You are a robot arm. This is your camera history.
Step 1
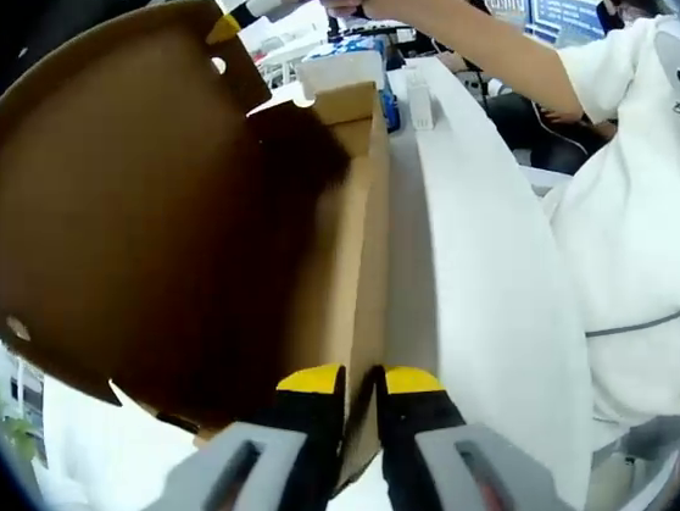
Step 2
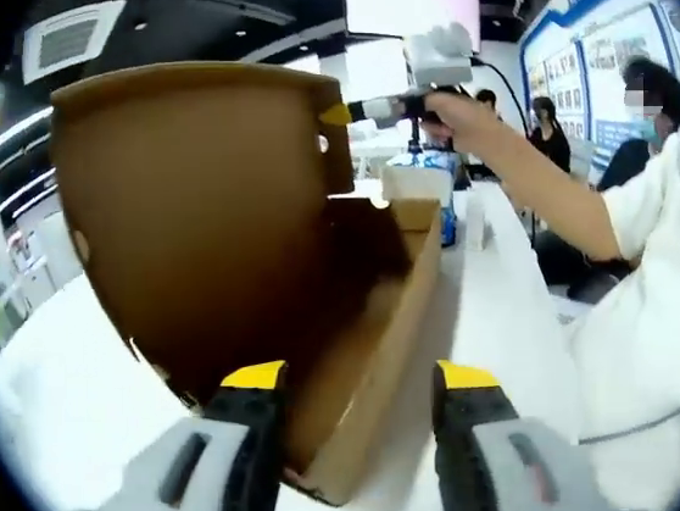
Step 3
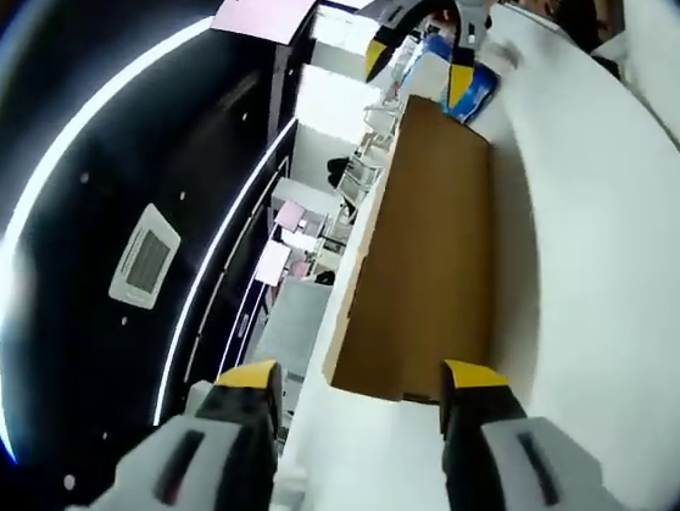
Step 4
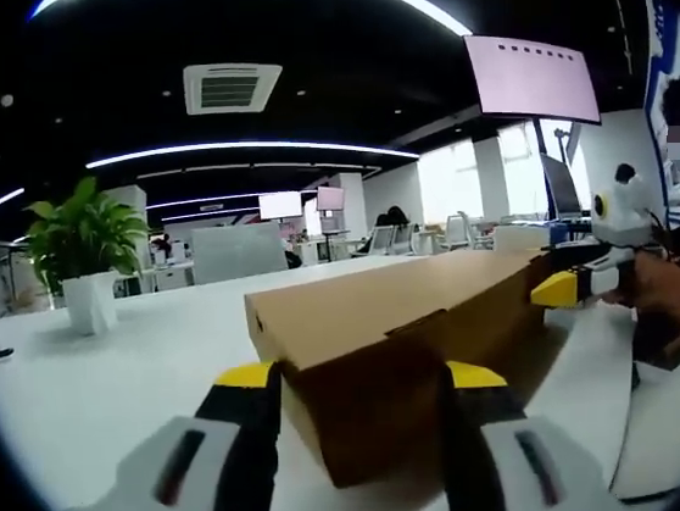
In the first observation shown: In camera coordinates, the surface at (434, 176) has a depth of 0.24 meters.
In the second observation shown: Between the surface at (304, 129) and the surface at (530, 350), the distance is 0.32 meters.
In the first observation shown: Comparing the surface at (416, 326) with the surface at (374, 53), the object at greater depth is the surface at (374, 53).
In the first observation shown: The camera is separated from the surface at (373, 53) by 0.21 meters.
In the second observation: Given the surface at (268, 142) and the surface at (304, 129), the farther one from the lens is the surface at (304, 129).
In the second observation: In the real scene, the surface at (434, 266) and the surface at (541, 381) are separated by 0.17 meters, point to point.
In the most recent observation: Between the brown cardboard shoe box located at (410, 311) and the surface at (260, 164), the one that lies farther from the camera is the surface at (260, 164).
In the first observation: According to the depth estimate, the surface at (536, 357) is 0.12 meters from the camera.
